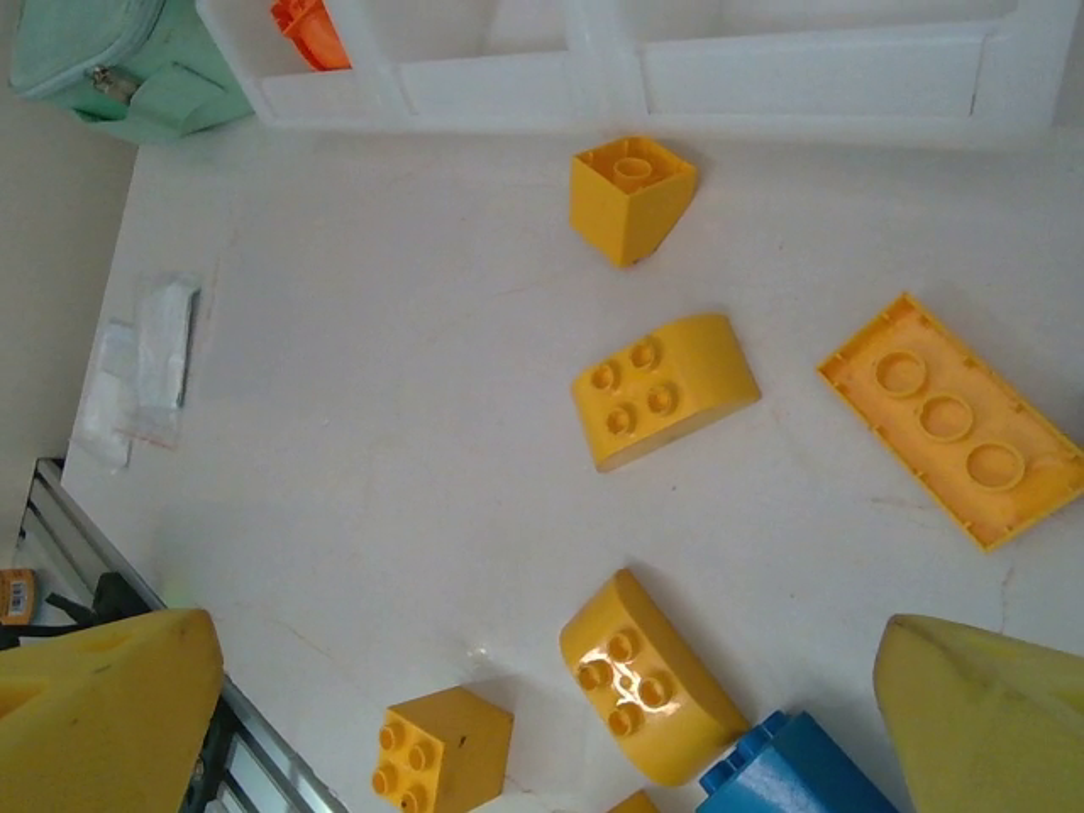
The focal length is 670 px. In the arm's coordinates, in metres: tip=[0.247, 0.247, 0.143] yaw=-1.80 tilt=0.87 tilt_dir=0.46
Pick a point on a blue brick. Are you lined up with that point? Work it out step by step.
Blue brick: pixel (785, 769)
Going straight down, the gripper lands at: (810, 580)
Gap right in the image ~ 0.000 m
Gap up in the image ~ -0.045 m
Image right, in the arm's axes = (cos(yaw), sin(yaw)) = (cos(-1.80), sin(-1.80)) = (-0.227, -0.974)
Image up, in the arm's axes = (-sin(yaw), cos(yaw)) = (0.974, -0.227)
Move = gap right * image right + gap up * image up = 0.000 * (-0.227, -0.974) + (-0.045) * (0.974, -0.227) = (-0.044, 0.010) m
New position = tip + move = (0.247, 0.247) + (-0.044, 0.010) = (0.203, 0.257) m
Distance to move = sqrt((-0.044)**2 + 0.010**2) = 0.045 m
Lined up (within 0.02 m)? 0.045 >= 0.02, so no
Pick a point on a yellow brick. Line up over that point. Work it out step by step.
Yellow brick: pixel (671, 718)
Going straight down, the gripper lands at: (810, 580)
Gap right in the image ~ -0.037 m
Gap up in the image ~ -0.043 m
Image right, in the arm's axes = (cos(yaw), sin(yaw)) = (cos(-1.80), sin(-1.80)) = (-0.227, -0.974)
Image up, in the arm's axes = (-sin(yaw), cos(yaw)) = (0.974, -0.227)
Move = gap right * image right + gap up * image up = -0.037 * (-0.227, -0.974) + (-0.043) * (0.974, -0.227) = (-0.033, 0.046) m
New position = tip + move = (0.247, 0.247) + (-0.033, 0.046) = (0.214, 0.293) m
Distance to move = sqrt((-0.033)**2 + 0.046**2) = 0.057 m
Already lined up (within 0.02 m)? 0.057 >= 0.02, so no
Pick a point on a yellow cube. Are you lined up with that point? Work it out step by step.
Yellow cube: pixel (634, 187)
Going straight down, the gripper lands at: (810, 580)
Gap right in the image ~ -0.046 m
Gap up in the image ~ 0.129 m
Image right, in the arm's axes = (cos(yaw), sin(yaw)) = (cos(-1.80), sin(-1.80)) = (-0.227, -0.974)
Image up, in the arm's axes = (-sin(yaw), cos(yaw)) = (0.974, -0.227)
Move = gap right * image right + gap up * image up = -0.046 * (-0.227, -0.974) + 0.129 * (0.974, -0.227) = (0.136, 0.016) m
New position = tip + move = (0.247, 0.247) + (0.136, 0.016) = (0.383, 0.263) m
Distance to move = sqrt(0.136**2 + 0.016**2) = 0.137 m
Lined up (within 0.02 m)? 0.137 >= 0.02, so no
